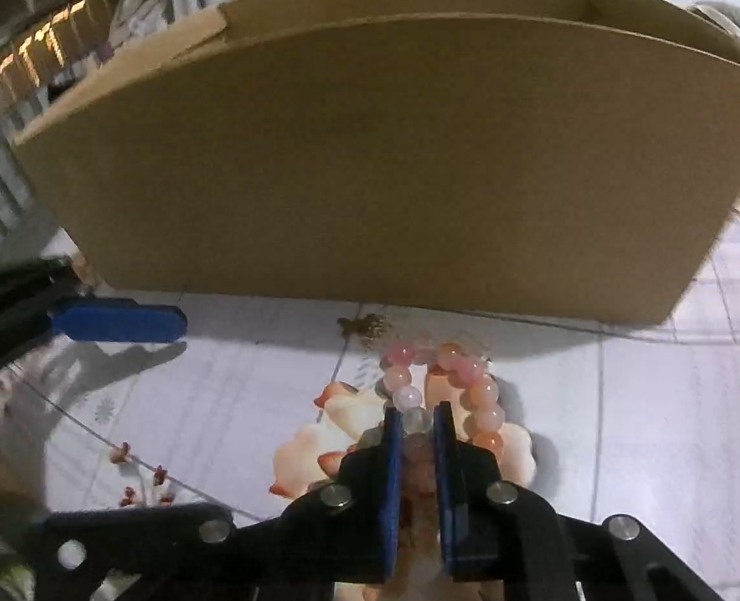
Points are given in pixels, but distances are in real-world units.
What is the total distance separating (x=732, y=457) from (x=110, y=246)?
0.908ft

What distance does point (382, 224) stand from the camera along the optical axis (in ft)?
0.41

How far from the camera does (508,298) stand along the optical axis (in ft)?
0.47

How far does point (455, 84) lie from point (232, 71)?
56 millimetres

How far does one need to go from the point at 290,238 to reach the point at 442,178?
0.194 feet

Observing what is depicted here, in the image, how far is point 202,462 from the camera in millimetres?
136

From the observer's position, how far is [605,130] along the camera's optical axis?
0.258 ft

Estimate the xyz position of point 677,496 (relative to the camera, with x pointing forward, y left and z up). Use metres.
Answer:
(0.090, -0.101, -0.065)

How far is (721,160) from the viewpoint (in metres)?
0.07

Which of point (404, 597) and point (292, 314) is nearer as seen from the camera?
point (404, 597)

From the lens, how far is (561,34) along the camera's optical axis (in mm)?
63

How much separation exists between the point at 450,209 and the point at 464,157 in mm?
20

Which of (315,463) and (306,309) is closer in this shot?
(315,463)

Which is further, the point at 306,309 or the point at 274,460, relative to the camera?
the point at 306,309

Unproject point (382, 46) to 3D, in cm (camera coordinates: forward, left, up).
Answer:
(7.6, -0.1, 5.7)

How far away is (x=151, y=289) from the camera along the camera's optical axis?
0.19 metres

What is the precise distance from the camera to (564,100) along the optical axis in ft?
0.25
